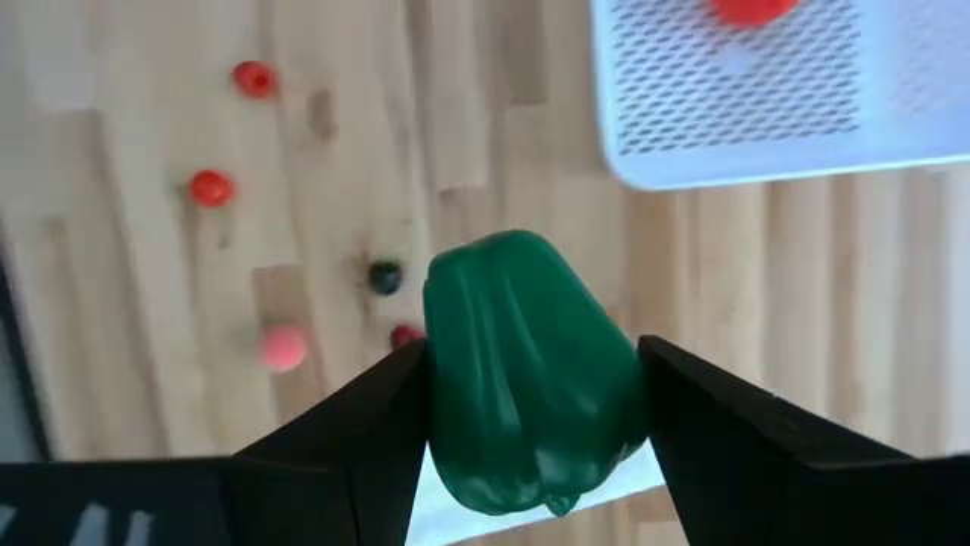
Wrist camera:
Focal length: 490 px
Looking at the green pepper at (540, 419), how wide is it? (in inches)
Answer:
1.6 in
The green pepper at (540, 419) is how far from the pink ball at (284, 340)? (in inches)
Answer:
11.7 in
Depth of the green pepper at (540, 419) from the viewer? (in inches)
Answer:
3.4 in
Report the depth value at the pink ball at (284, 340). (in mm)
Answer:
340 mm
